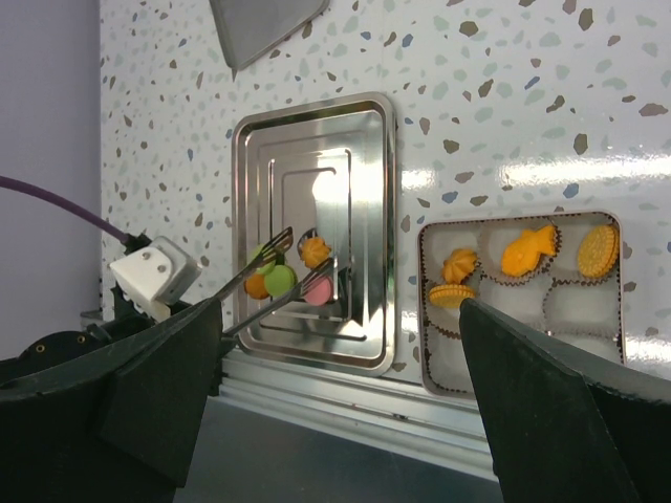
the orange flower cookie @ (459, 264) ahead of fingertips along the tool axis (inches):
7.3
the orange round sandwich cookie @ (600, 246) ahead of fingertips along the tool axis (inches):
6.2
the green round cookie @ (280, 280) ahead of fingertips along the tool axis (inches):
10.1
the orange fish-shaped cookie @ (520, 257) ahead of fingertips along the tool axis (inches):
6.9
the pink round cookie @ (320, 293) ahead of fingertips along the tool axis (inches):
9.0
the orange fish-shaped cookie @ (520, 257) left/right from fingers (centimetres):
right by 17.3
